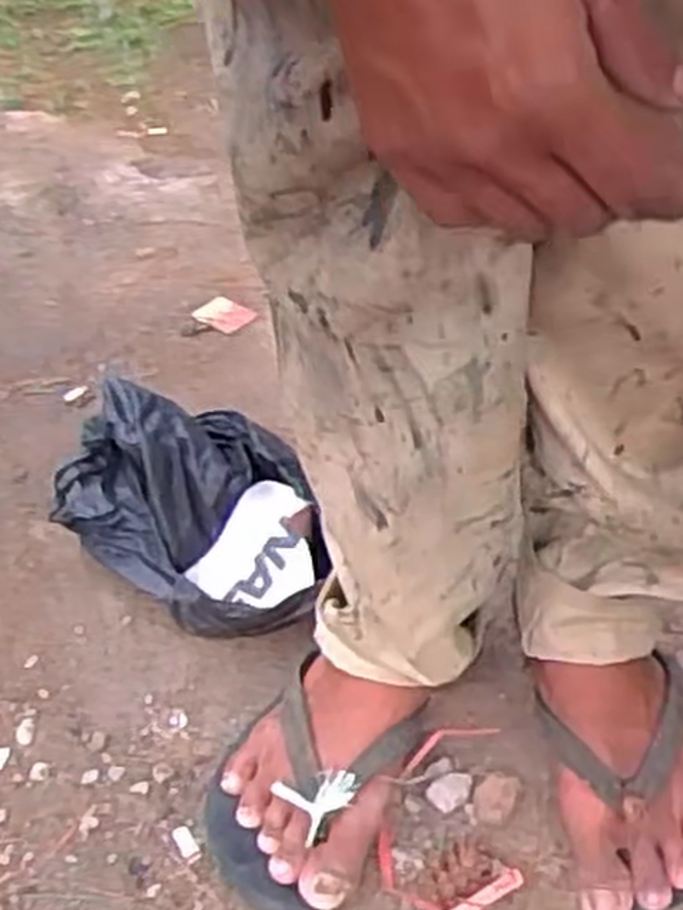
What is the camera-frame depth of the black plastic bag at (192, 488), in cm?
85.4
